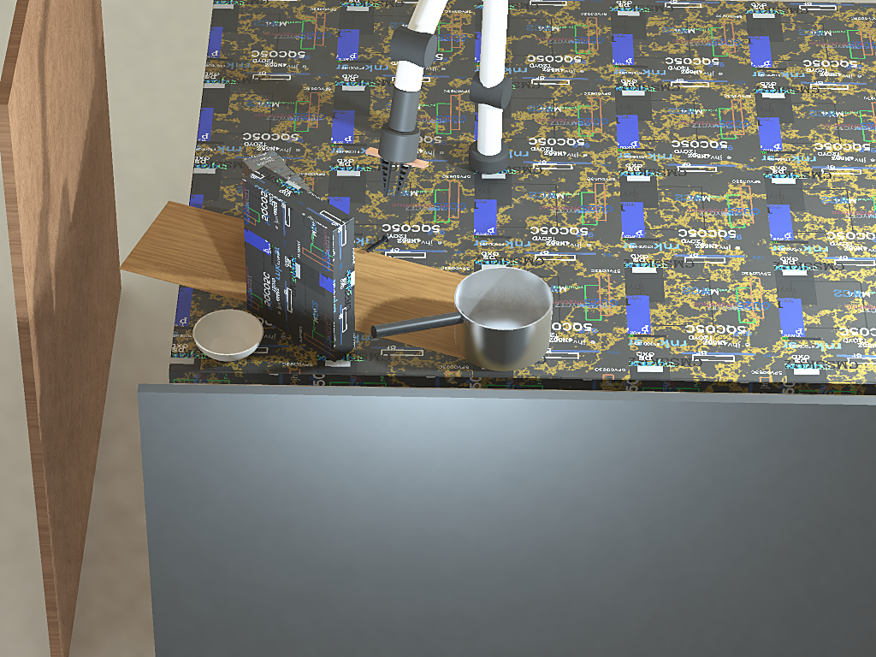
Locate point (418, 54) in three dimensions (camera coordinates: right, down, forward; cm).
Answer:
(-3.2, -45.3, 507.3)

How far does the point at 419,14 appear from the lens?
5105 millimetres

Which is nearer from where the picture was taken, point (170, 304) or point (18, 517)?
point (18, 517)

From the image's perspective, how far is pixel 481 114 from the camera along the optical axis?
18.448 feet

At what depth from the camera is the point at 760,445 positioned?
16.000ft

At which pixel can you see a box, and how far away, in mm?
[299, 263], 5200 mm

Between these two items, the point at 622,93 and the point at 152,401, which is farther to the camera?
the point at 622,93

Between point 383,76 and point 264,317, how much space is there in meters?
0.759

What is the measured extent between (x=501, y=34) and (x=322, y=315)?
25.90 inches

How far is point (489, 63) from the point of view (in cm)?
554.6

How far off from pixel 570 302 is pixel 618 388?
21.9 cm

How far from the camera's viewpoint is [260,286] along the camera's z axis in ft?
17.443

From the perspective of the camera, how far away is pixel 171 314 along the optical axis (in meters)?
6.585

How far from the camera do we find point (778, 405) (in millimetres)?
4821

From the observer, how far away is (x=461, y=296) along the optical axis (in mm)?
5312

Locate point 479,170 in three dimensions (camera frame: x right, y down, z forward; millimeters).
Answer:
(77, -292, 5683)

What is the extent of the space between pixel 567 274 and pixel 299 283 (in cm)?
52.4

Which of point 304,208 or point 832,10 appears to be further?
point 832,10
